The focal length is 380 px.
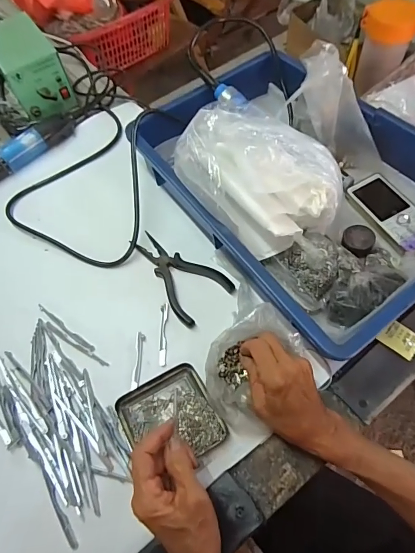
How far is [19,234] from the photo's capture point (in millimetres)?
548

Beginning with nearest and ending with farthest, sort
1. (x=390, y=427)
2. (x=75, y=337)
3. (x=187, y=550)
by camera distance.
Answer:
(x=187, y=550) < (x=75, y=337) < (x=390, y=427)

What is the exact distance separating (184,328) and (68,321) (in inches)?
6.14

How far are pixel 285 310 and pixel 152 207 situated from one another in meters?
0.27

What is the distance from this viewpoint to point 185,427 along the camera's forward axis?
1.309 ft

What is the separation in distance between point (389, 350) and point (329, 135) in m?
0.29

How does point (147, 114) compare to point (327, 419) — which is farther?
point (147, 114)

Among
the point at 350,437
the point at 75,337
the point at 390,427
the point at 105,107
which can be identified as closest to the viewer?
the point at 350,437

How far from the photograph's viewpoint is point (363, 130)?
1.605 feet

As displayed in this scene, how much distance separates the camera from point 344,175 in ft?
1.71

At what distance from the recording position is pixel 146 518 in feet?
0.92

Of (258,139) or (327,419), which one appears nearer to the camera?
(327,419)

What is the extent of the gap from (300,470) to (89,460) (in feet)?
0.72

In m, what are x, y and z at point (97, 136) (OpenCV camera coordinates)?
(-0.191, -0.241, 0.657)

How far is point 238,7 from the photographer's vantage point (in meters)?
1.28

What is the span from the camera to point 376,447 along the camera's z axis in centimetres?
35.7

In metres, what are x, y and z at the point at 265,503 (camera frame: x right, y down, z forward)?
(0.057, 0.224, 0.361)

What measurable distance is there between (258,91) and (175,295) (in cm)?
39.4

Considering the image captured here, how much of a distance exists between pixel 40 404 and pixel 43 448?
0.162 feet

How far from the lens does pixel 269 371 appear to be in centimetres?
34.5

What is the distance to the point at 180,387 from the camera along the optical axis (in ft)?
1.39

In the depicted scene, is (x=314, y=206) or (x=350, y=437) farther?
(x=314, y=206)

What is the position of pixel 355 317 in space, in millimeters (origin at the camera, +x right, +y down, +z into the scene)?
(158, 44, 401)
